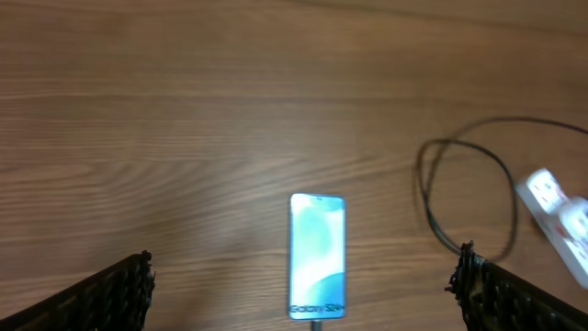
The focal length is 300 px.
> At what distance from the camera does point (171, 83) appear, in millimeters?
397 mm
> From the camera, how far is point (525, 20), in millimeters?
596 mm
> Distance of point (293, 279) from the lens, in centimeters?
38.0 cm
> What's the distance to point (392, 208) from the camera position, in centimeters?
44.2 cm
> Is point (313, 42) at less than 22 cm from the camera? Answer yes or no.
No
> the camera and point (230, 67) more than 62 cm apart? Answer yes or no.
No
